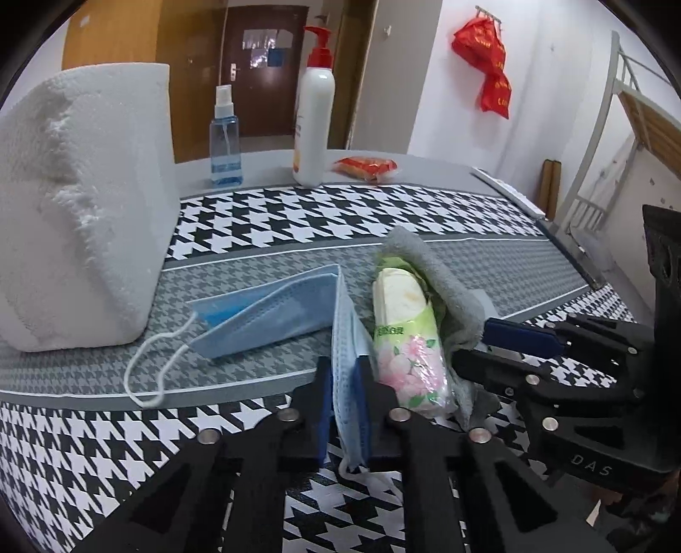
### Is the floral tissue pack at 409,340 more than 5.4 centimetres from where the picture was taken? Answer yes or no.
Yes.

### camera to the blue face mask at 273,315 distance pls
13.5 centimetres from the camera.

### Straight-line distance, the floral tissue pack at 409,340 to the red snack packet at 366,167?
Straight line: 27.7 centimetres.

### Tell me if the red snack packet at 366,167 is beyond 50 centimetres from the camera. Answer yes or no.
No.

### Depth estimate for the houndstooth tablecloth at 298,213, please.
I'd estimate 24.9 centimetres.

### From this vantage point, how far off is the blue spray bottle at 226,141?
Approximately 24.1 centimetres.

### When you look at this picture and think about how far things are from the camera, which would you say is nearer, the grey sock at 443,281 or the white pump bottle at 313,123?
The grey sock is nearer.

### The spot at pixel 385,431 is it farther from camera than the spot at pixel 418,120? Answer yes or no.
No.

